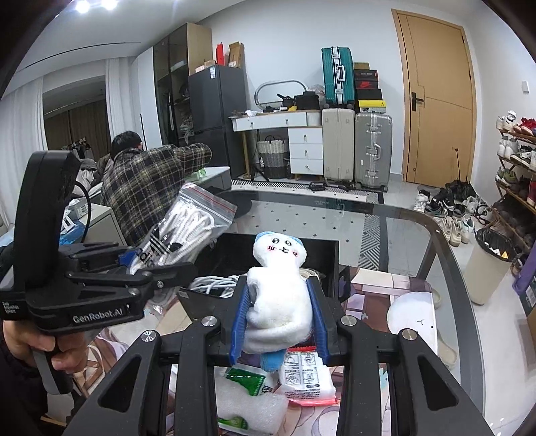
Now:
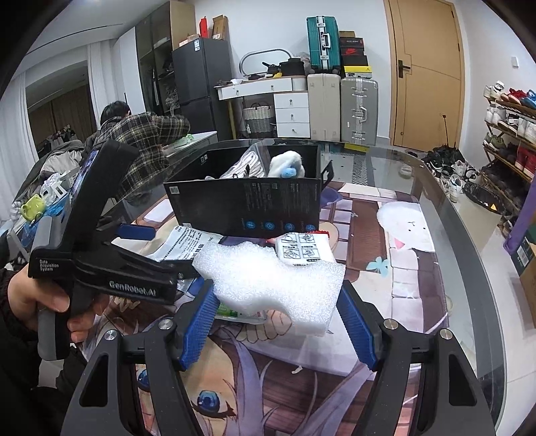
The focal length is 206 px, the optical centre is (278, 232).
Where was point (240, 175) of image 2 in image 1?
hidden
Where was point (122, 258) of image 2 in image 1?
moved
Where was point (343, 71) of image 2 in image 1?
[357, 106]
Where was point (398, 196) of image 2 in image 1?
[411, 285]
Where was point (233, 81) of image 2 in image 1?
[248, 113]
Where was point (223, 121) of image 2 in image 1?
[237, 152]
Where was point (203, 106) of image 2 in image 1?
[218, 135]
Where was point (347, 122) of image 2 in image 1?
[361, 160]
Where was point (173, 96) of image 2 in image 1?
[187, 123]
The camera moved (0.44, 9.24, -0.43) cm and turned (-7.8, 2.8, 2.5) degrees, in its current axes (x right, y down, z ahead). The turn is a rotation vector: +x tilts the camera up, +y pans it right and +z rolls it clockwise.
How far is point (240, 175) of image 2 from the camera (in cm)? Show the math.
Match in image 1: hidden, so can't triangulate
Depth by eye: about 24.1 cm
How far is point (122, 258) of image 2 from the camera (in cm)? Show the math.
Match in image 1: it moved, so can't triangulate
Depth by eye: about 12.5 cm
